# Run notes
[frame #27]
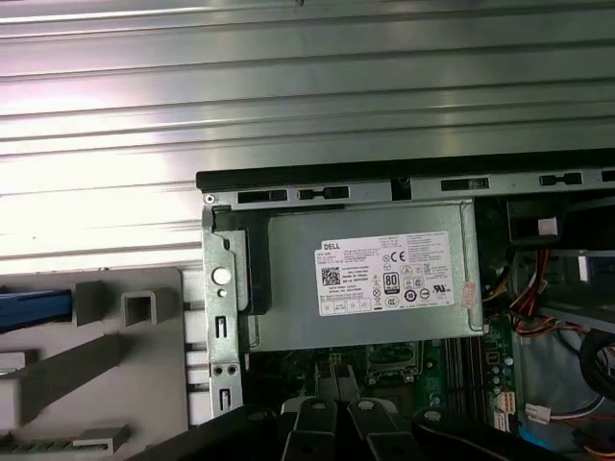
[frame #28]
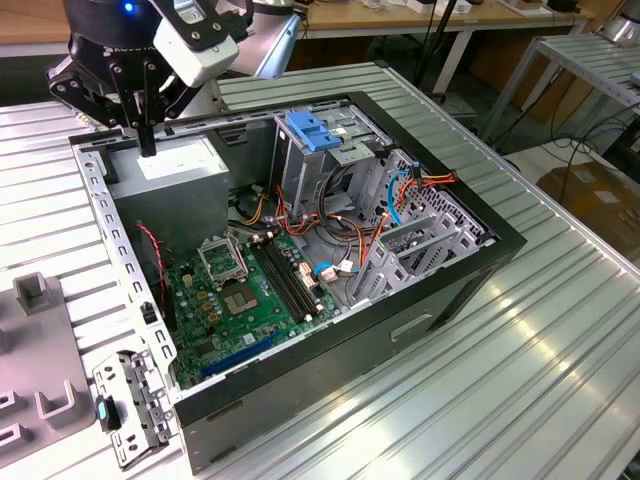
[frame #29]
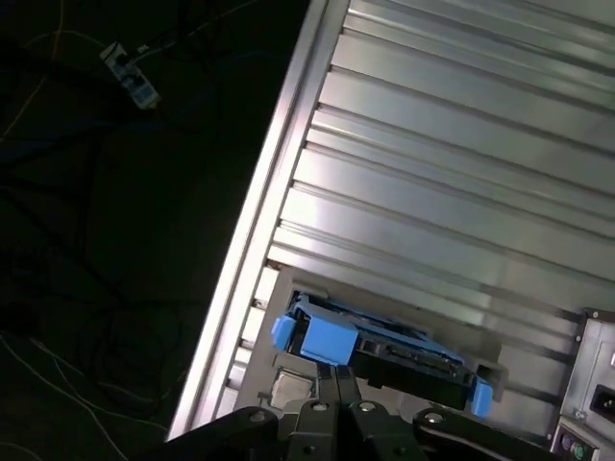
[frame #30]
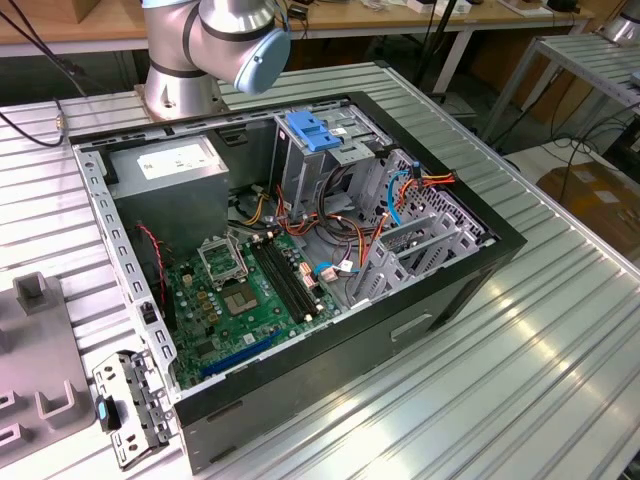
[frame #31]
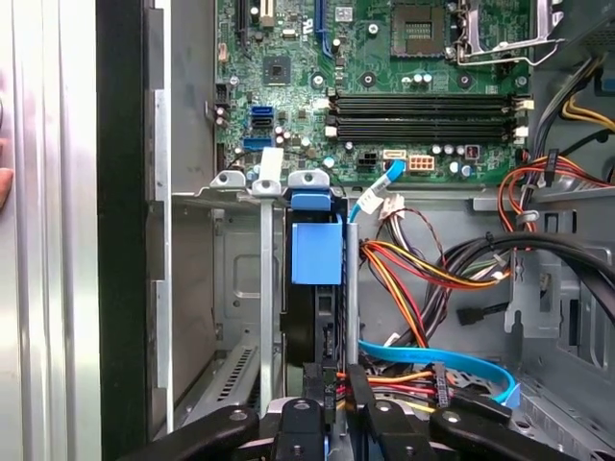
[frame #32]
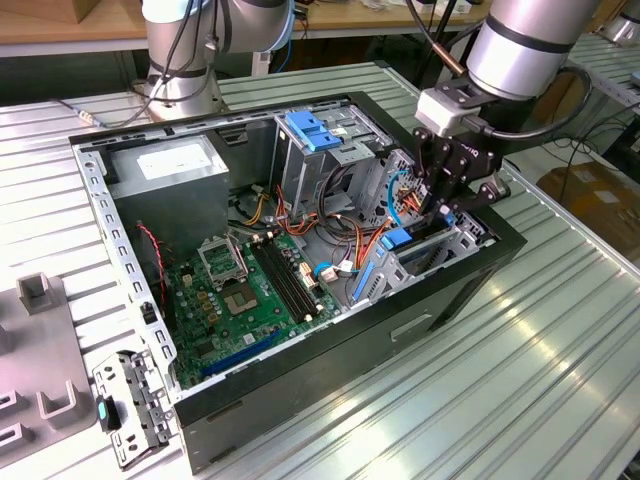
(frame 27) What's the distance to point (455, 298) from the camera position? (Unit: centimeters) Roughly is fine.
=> 22
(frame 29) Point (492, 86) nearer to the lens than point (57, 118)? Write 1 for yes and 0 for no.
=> 1
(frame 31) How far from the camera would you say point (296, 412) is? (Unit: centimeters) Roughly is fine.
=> 11
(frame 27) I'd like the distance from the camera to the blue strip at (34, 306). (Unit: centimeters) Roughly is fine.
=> 28
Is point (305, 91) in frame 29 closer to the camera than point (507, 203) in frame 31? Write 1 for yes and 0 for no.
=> 0
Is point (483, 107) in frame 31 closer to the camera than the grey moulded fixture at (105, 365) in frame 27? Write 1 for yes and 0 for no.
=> 1
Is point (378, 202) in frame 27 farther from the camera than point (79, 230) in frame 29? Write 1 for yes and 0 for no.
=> 0
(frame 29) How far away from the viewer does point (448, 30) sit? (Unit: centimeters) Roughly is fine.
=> 37
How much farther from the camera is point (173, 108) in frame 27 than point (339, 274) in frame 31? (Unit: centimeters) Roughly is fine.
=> 22
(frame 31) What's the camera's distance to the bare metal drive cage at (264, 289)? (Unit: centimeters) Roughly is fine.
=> 17
